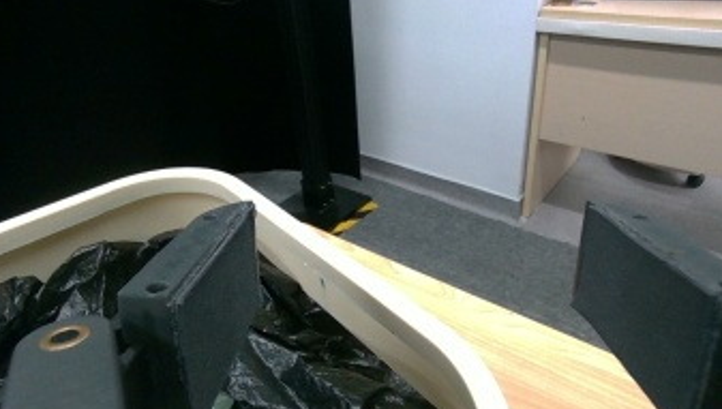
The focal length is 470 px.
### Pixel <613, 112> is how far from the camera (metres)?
Approximately 1.318 metres.

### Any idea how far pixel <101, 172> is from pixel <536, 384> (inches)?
Approximately 52.3 inches.

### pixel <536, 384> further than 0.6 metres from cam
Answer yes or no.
No.

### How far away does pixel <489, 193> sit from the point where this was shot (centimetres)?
Approximately 171.7 centimetres.

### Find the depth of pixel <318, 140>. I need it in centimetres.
Approximately 174.6 centimetres.

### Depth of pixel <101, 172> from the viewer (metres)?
Approximately 1.372 metres.

